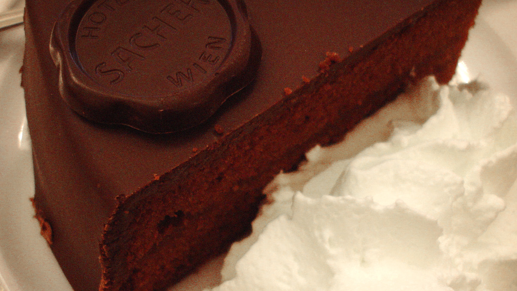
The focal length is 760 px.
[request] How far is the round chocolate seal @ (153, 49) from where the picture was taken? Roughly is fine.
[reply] 15 centimeters
